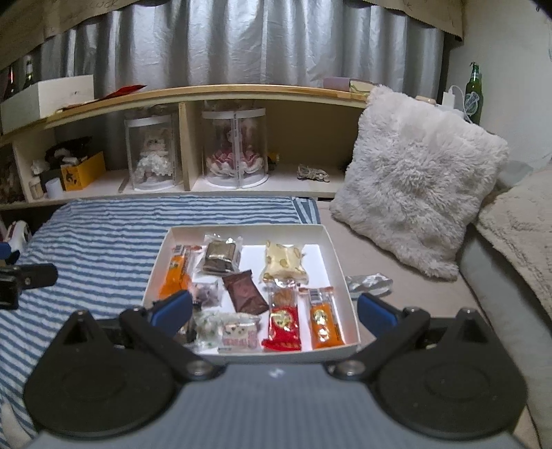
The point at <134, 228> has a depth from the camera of 54.4 cm.
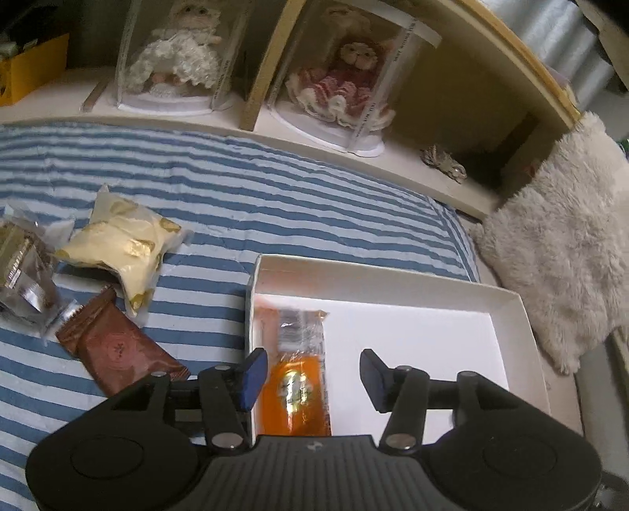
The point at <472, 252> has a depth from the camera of 40.0 cm.
